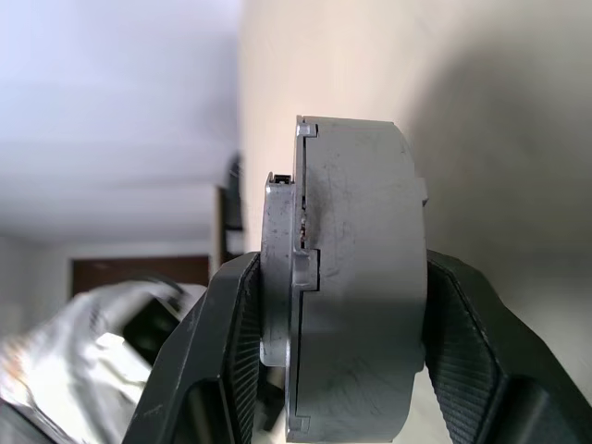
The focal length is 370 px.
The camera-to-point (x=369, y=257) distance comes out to 7.6 cm.
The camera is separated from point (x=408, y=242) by 7.7 cm.
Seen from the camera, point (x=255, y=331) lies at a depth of 7.9 cm.
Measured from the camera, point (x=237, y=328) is 6.6 cm away.
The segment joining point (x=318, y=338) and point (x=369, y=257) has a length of 2.0 cm.
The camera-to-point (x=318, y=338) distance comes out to 7.6 cm.
